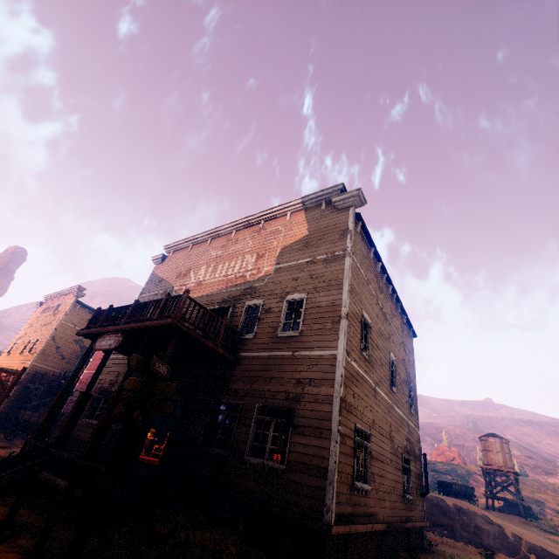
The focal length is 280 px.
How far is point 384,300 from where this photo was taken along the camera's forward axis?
14.0 metres

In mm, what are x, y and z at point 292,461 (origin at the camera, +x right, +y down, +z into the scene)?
(335, 4813, 7387)

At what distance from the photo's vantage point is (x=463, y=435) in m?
69.1

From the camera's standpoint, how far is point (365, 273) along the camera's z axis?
11812mm

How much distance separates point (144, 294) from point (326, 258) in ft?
40.8

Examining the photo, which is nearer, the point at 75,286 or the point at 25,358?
the point at 25,358

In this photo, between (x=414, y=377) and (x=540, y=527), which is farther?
(x=540, y=527)

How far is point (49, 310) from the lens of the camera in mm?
29781

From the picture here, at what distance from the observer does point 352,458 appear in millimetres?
7797

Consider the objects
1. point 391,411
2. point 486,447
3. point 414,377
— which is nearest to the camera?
point 391,411

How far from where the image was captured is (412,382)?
16.9m

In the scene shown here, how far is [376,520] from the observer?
8.59 metres

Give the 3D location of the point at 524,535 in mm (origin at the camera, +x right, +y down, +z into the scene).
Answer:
(14504, 15177, 16547)

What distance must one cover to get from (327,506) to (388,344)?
26.9 ft

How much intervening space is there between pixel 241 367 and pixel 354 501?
510 cm

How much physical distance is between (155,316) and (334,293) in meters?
6.07

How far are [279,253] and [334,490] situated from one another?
883cm

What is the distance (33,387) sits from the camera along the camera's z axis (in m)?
22.1

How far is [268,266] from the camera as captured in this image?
12.6 metres

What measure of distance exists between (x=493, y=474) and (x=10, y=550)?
3927 centimetres

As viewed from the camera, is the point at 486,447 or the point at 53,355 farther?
the point at 486,447

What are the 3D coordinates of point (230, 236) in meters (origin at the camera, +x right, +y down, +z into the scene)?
(-2.85, -2.50, 16.14)

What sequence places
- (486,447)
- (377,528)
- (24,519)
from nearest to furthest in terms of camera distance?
(24,519) < (377,528) < (486,447)
